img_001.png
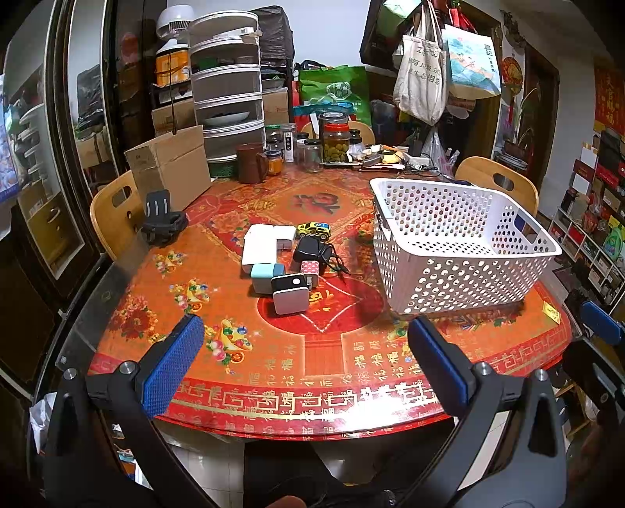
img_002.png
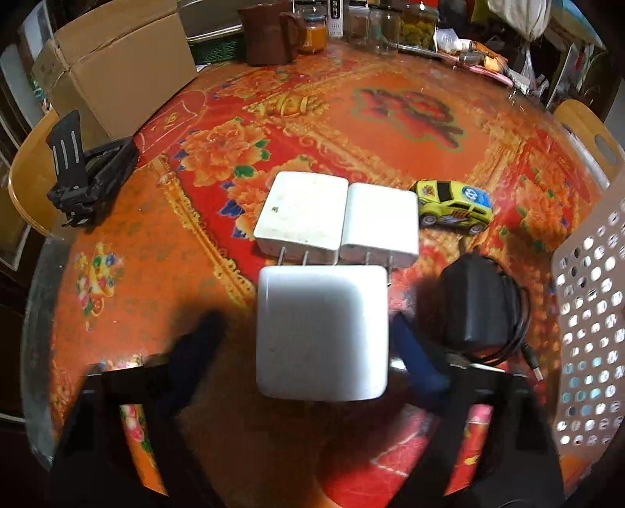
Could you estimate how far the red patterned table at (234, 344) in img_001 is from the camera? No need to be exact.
That's 11 in.

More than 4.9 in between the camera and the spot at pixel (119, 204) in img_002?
yes

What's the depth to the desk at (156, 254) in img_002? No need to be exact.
Roughly 6 in.

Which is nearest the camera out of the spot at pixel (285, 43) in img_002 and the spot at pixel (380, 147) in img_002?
Going with the spot at pixel (380, 147) in img_002.

